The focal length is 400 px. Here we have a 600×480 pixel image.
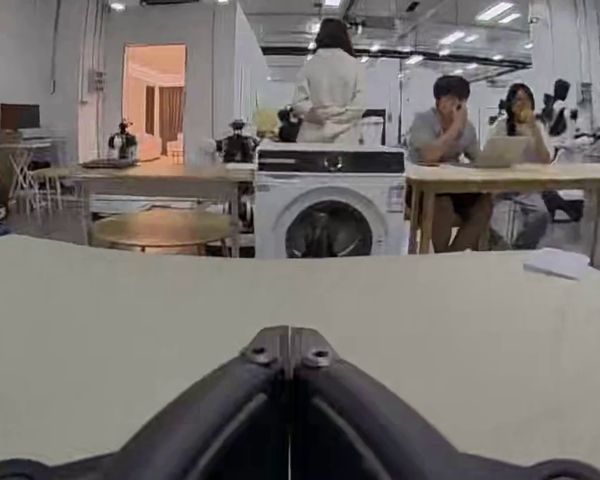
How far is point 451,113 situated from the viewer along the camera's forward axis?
208.4cm

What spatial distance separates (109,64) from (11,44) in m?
1.812

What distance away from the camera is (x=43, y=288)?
0.735 m

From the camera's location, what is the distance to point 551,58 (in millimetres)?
5219

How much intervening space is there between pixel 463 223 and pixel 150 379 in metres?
2.071

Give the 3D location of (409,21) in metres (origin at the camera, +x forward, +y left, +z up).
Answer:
(7.814, -2.552, 4.854)

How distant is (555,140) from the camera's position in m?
3.632

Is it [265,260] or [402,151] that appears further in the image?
[402,151]

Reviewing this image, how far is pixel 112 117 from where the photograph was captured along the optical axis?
6.023 meters

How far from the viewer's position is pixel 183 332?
0.648 meters

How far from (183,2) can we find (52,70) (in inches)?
97.34

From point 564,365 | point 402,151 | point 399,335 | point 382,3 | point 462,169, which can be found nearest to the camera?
point 564,365

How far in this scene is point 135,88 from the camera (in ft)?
20.787

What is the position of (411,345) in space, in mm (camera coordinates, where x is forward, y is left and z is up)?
(620, -177, -175)

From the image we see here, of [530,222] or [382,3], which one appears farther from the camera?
[382,3]

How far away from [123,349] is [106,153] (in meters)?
6.500

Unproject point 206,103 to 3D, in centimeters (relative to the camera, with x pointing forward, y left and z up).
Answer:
(605.2, 153.9, 218.4)

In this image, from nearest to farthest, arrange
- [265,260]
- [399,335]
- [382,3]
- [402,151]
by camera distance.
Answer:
[399,335], [265,260], [402,151], [382,3]

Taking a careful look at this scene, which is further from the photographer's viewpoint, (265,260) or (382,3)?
(382,3)

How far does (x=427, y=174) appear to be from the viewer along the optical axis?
1.602 metres

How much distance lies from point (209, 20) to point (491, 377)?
6.645 m

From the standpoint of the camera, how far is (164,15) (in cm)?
562.4

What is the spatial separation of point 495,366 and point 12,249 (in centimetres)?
116.4
